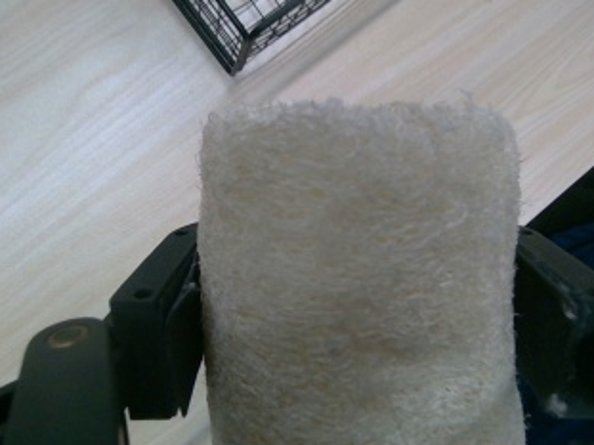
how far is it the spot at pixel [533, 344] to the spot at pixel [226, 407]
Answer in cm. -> 5.9
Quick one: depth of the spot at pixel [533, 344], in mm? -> 78
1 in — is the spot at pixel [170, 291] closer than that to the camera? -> no
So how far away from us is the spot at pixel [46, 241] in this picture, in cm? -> 23.5
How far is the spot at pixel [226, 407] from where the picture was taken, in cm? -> 7.4
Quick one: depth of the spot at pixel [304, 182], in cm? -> 6.2
